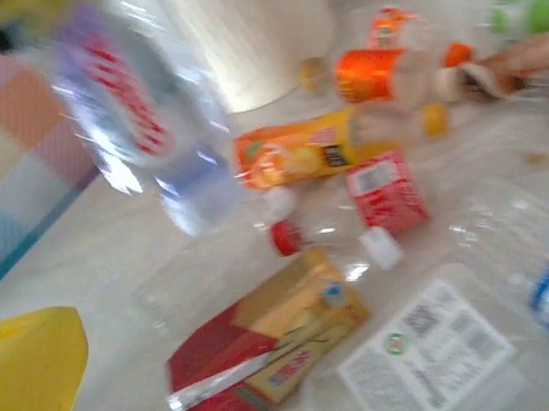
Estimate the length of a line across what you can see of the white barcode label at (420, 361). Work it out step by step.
True size: about 5.6 cm
Opposite edges: (387, 325), (457, 402)
Apparent size = sqrt((457 - 387)^2 + (402 - 325)^2) = 104 px
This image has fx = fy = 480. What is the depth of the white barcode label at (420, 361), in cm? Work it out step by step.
Distance from the camera = focal length * true size / apparent size = 480 * 5.6 / 104 = 25.8 cm
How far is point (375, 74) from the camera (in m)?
0.46
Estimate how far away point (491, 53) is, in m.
0.46
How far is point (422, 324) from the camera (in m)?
0.28
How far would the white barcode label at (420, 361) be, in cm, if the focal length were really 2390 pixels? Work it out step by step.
Distance from the camera = focal length * true size / apparent size = 2390 * 5.6 / 104 = 128.7 cm
